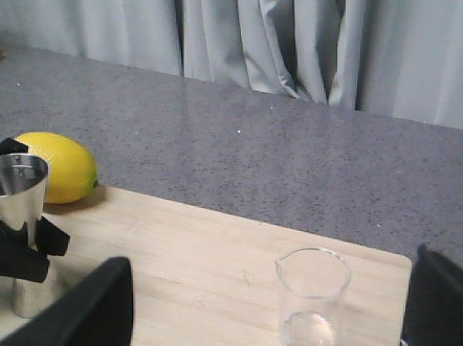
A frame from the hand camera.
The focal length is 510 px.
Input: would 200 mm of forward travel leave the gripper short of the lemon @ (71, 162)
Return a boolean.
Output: True
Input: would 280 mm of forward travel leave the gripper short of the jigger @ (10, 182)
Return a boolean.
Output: False
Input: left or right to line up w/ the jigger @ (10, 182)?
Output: left
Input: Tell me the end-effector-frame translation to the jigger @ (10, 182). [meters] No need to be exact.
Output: 0.18 to the left, 0.07 down and 0.22 forward
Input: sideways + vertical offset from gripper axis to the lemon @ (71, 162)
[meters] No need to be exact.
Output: 0.18 to the left and 0.10 down
